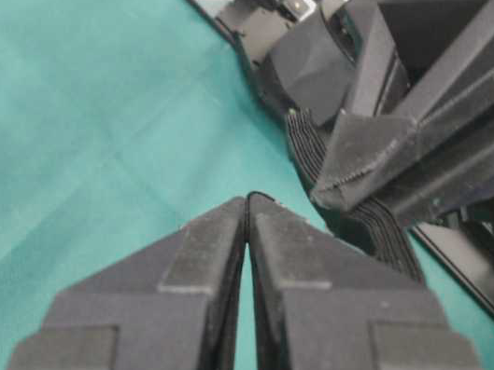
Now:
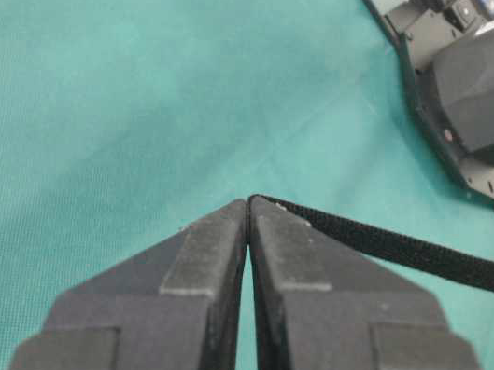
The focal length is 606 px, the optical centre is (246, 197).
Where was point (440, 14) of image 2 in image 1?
[275, 11]
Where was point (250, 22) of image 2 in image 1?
[78, 39]
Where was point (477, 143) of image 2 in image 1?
[323, 117]
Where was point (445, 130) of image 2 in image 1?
[290, 110]
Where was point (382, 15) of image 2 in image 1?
[213, 17]
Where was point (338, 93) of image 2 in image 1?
[179, 91]
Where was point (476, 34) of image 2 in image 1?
[301, 20]
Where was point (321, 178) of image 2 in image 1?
[173, 167]
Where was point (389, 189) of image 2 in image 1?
[245, 169]
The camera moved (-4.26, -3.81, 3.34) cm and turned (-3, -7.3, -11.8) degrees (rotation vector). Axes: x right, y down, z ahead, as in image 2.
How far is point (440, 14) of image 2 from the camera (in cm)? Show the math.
Same point in image 1: (275, 11)
Lens distortion: small
Corrected for the turn = (275, 11) rotated by (3, 7.3, 11.8) degrees = (396, -10)
Parallax in x = 396 - 440 = -44 px
Pixels from centre = 396 - 246 = 150 px
Depth = (focal length * move right - pixels from centre * move ahead) / parallax = (606 * (-4.26) - 150 * 3.34) / (-44) = (-2581.56 - 501) / (-44) = -3082.56 / (-44) = 70.1 cm
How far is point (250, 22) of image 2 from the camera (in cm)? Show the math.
Same point in image 1: (78, 39)
Lens distortion: small
Corrected for the turn = (78, 39) rotated by (3, 7.3, 11.8) degrees = (195, -14)
Parallax in x = 195 - 250 = -55 px
Pixels from centre = 195 - 246 = -51 px
Depth = (focal length * move right - pixels from centre * move ahead) / parallax = (606 * (-4.26) - (-51) * 3.34) / (-55) = (-2581.56 - (-170.34)) / (-55) = -2411.22 / (-55) = 43.8 cm
